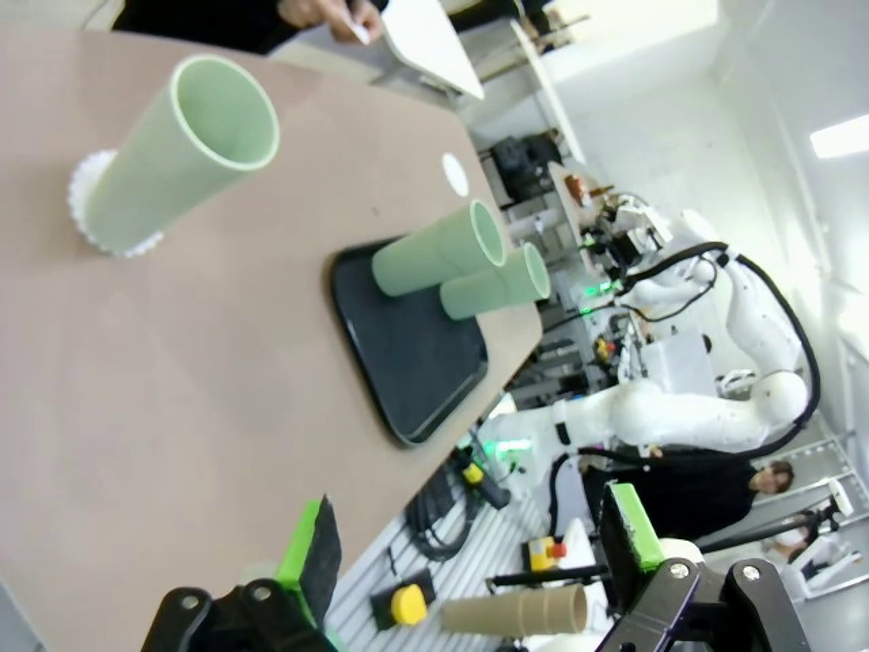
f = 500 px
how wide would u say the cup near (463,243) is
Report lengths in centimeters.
6.9 centimeters
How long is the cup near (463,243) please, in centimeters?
17.1 centimeters
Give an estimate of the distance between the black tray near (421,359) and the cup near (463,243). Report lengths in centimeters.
19.7 centimeters
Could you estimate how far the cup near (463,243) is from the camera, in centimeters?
56.3 centimeters
